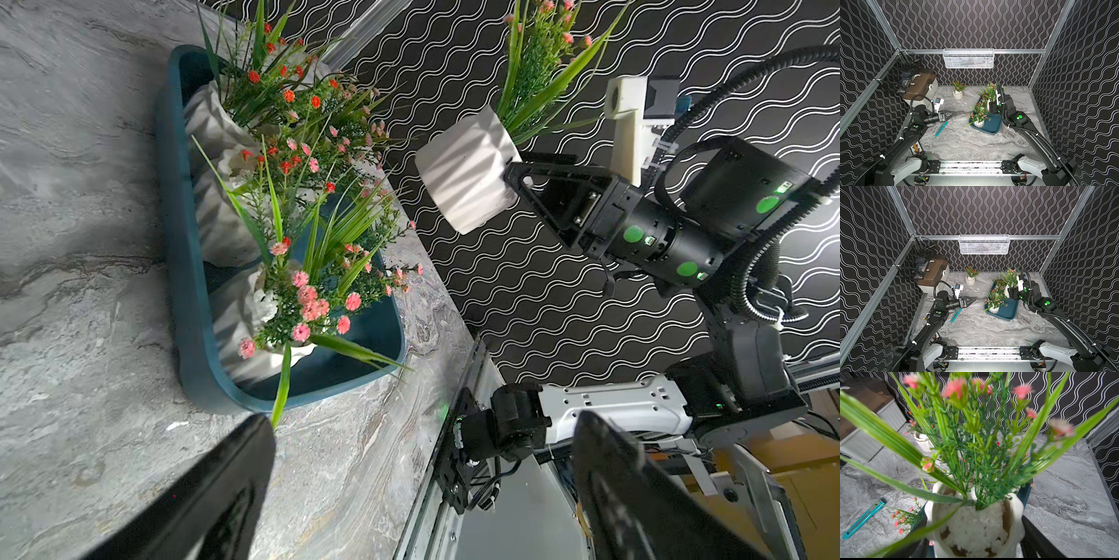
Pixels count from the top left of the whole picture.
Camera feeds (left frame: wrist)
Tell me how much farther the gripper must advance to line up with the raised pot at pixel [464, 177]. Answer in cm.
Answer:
22.7 centimeters
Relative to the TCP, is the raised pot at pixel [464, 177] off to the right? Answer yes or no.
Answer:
yes
